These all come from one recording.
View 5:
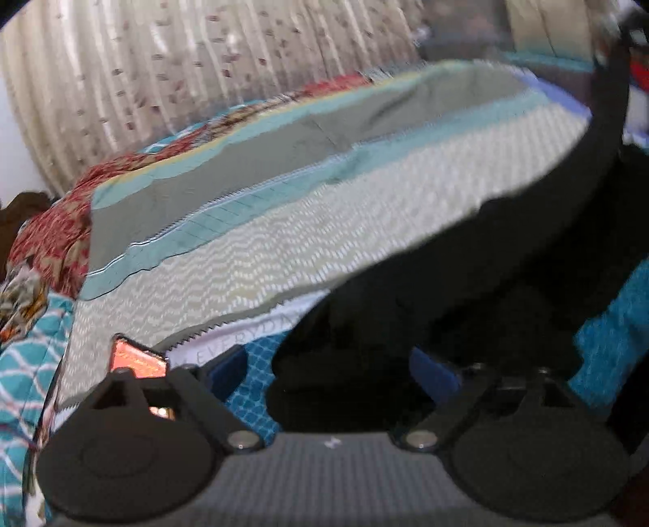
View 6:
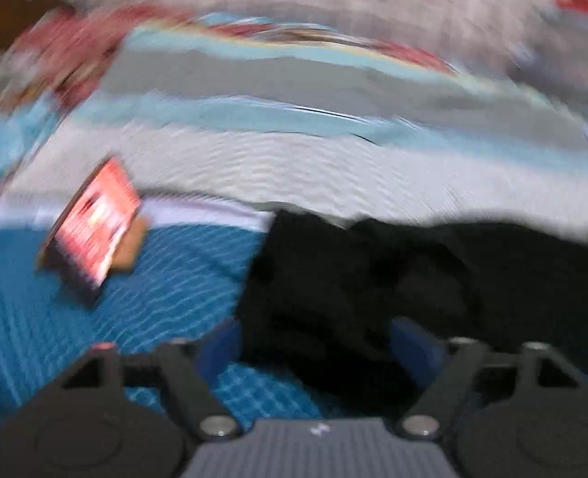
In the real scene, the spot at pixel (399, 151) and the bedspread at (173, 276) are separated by 50 cm, point to point.
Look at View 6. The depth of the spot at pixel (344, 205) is 46 cm.
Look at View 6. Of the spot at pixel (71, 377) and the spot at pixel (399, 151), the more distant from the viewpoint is the spot at pixel (399, 151).
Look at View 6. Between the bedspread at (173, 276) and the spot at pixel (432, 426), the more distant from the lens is the bedspread at (173, 276).
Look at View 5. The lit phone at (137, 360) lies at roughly 29 cm from the camera.
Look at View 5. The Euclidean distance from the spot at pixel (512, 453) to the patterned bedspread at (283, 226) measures 50 cm.
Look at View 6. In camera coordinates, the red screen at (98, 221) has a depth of 33 cm.
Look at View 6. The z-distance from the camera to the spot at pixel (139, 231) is 38 cm.
